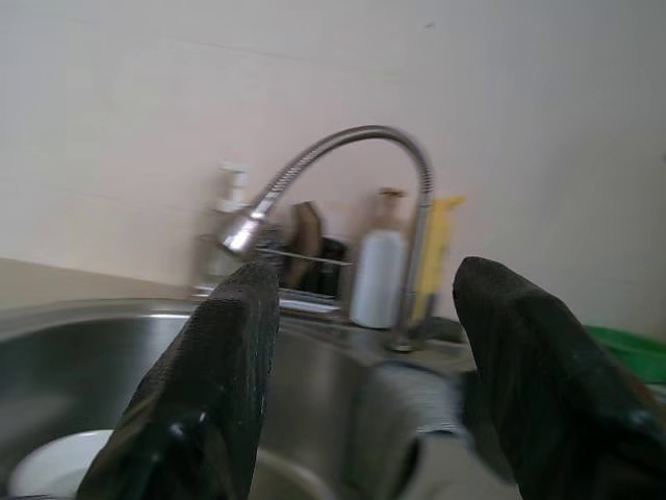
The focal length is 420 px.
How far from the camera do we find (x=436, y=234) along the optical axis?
0.553 meters

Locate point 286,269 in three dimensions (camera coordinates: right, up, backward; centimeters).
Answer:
(-6.0, -3.2, -53.9)

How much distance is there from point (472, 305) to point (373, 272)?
452 millimetres

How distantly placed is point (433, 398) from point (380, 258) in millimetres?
206

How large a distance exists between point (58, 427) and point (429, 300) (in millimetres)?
387

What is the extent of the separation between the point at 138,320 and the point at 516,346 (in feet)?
1.540

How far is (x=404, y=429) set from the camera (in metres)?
0.338

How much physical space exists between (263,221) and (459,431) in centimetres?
23.2

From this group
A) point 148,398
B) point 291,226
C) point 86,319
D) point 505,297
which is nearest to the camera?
point 148,398

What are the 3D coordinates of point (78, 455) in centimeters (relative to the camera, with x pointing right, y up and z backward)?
(-24.2, -20.1, -39.8)

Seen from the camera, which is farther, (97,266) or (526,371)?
(97,266)

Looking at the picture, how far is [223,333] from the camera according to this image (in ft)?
0.210

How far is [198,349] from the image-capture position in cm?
6.1

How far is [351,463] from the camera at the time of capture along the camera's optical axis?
415mm

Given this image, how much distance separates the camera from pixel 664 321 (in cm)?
67.2

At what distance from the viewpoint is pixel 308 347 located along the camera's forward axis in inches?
19.36

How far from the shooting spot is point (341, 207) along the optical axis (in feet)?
1.935

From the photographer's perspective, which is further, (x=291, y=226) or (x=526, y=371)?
(x=291, y=226)

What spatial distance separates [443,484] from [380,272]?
304 millimetres

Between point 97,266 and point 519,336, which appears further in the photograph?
point 97,266

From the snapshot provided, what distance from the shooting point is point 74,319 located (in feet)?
1.385

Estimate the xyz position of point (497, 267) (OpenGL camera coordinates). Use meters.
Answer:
(0.038, -0.005, -0.096)

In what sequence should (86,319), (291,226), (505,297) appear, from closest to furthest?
1. (505,297)
2. (86,319)
3. (291,226)
